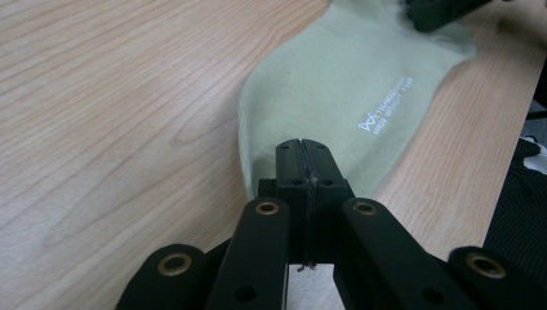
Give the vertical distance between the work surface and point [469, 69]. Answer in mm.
0 millimeters
